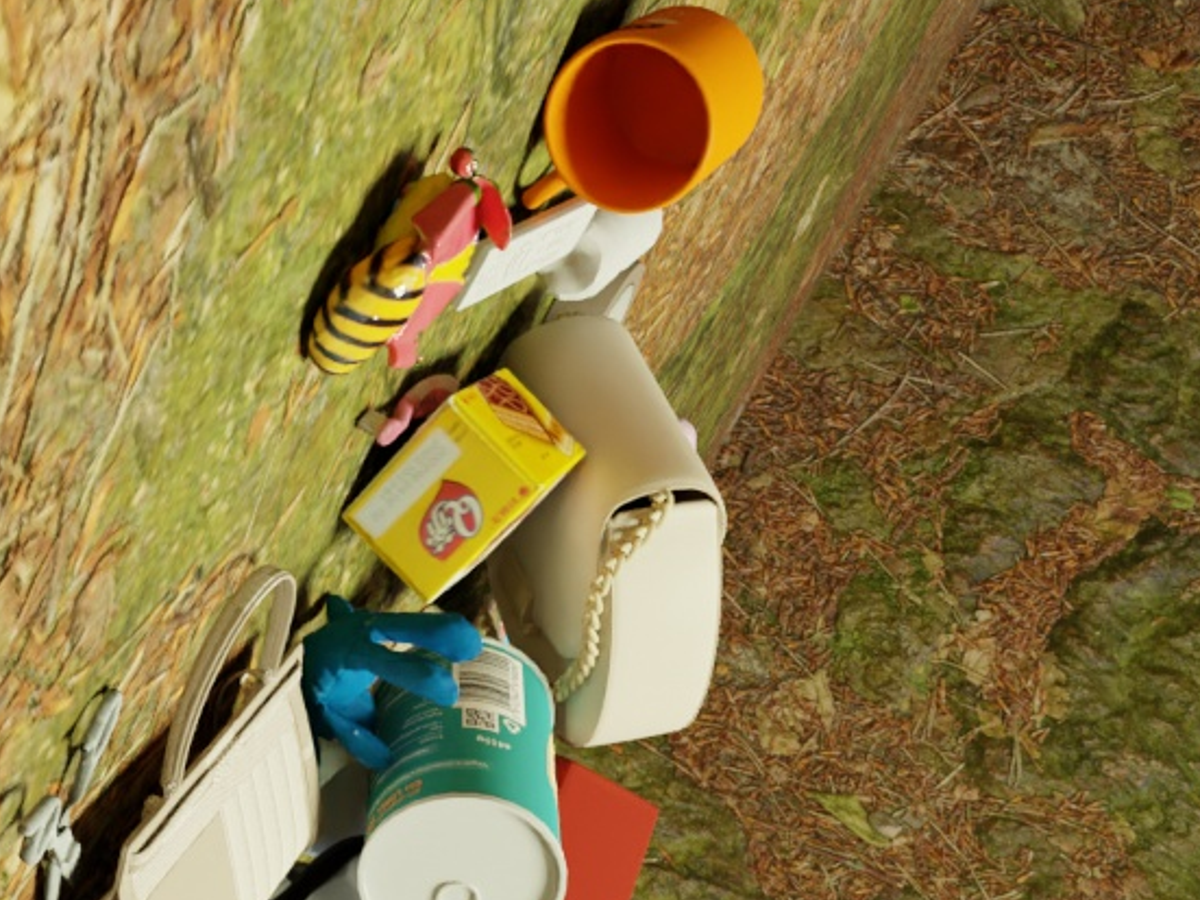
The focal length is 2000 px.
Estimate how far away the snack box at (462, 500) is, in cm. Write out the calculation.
Opposite edges: (380, 560), (540, 402)
Actual span across the line of sight ≈ 10.9 cm
Apparent span = sqrt((540 - 380)^2 + (560 - 402)^2) = 225 px
Depth = focal length * actual span / apparent span = 2000 * 10.9 / 225 = 96.9 cm
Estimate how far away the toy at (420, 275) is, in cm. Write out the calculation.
Opposite edges: (476, 160), (314, 365)
Actual span across the line of sight ≈ 9.8 cm
Apparent span = sqrt((476 - 314)^2 + (365 - 160)^2) = 261 px
Depth = focal length * actual span / apparent span = 2000 * 9.8 / 261 = 75.1 cm
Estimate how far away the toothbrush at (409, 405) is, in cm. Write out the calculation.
Opposite edges: (370, 434), (455, 376)
Actual span across the line of sight ≈ 4.8 cm
Apparent span = sqrt((455 - 370)^2 + (434 - 376)^2) = 103 px
Depth = focal length * actual span / apparent span = 2000 * 4.8 / 103 = 93.2 cm
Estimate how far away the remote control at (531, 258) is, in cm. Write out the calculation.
Opposite edges: (455, 309), (595, 210)
Actual span across the line of sight ≈ 8.1 cm
Apparent span = sqrt((595 - 455)^2 + (309 - 210)^2) = 171 px
Depth = focal length * actual span / apparent span = 2000 * 8.1 / 171 = 94.7 cm
